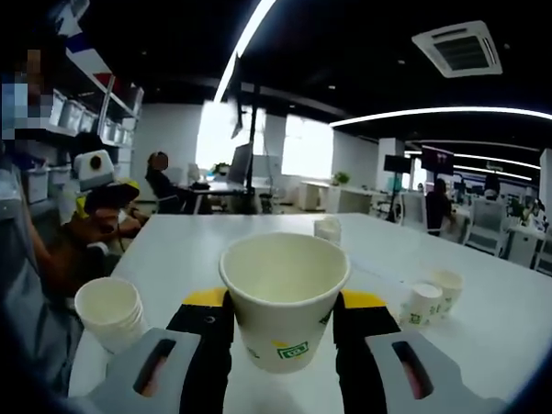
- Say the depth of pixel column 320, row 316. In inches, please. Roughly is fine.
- 3 in
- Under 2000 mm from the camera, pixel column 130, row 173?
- nope
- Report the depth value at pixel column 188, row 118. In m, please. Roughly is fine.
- 4.23 m
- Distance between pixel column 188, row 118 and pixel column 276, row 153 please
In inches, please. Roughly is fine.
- 101 in
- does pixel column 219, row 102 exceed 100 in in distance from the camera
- yep
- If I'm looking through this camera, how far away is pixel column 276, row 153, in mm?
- 5241 mm
